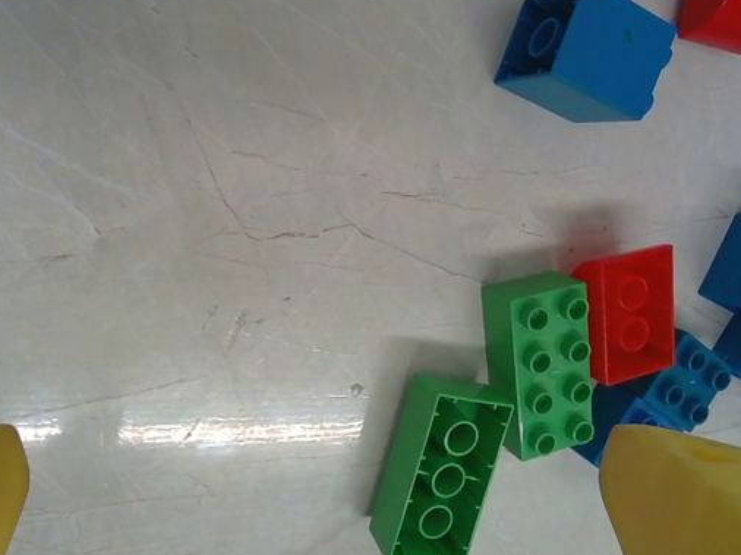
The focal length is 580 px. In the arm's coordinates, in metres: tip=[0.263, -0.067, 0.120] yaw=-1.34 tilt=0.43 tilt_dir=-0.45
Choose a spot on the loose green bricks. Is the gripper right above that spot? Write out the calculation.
Loose green bricks: pixel (539, 363)
Going straight down, the gripper lands at: (225, 308)
Error right in the image ≈ 0.109 m
Error up in the image ≈ -0.023 m
Image right, in the arm's axes = (cos(yaw), sin(yaw)) = (cos(-1.34), sin(-1.34)) = (0.229, -0.973)
Image up, in the arm's axes = (-sin(yaw), cos(yaw)) = (0.973, 0.229)
Move = error right * image right + error up * image up = 0.109 * (0.229, -0.973) + (-0.023) * (0.973, 0.229) = (0.003, -0.111) m
Target = tip + move = (0.263, -0.067) + (0.003, -0.111) = (0.266, -0.178) m
Length of the move = sqrt(0.003^2 + (-0.111)^2) = 0.111 m
Lined up (within 0.02 m)? 0.111 >= 0.02, so no
